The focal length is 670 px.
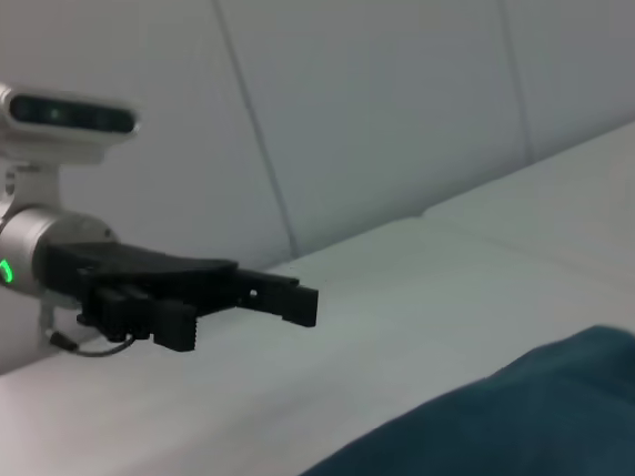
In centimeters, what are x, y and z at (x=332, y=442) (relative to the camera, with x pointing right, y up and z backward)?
(1.1, -14.8, -48.8)

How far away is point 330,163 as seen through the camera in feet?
2.989

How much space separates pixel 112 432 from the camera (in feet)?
1.926

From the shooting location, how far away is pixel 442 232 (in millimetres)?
825

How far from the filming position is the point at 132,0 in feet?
2.546

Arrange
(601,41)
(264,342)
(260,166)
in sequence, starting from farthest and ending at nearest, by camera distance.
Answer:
1. (601,41)
2. (260,166)
3. (264,342)

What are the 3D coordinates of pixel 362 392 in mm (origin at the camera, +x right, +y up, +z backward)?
(36, -123, -538)

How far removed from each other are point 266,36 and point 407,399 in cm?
51.5

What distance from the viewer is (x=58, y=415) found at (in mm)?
643

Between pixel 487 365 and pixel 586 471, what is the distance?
14.7 cm

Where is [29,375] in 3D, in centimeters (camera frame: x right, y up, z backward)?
(-31.5, -15.1, -75.1)

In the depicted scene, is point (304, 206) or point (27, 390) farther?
point (304, 206)

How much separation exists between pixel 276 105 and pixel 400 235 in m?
0.230

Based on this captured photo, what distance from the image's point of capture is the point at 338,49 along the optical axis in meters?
0.875

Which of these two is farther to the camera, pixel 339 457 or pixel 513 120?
pixel 513 120

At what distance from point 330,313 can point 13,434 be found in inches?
12.40

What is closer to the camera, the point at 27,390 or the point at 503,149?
the point at 27,390

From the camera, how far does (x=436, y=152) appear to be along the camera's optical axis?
0.963 meters

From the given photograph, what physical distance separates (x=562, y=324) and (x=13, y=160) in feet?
1.399

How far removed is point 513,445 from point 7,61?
65.4cm

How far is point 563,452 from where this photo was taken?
402 mm

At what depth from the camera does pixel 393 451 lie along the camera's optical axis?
1.450 ft

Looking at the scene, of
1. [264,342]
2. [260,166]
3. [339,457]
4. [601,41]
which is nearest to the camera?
[339,457]
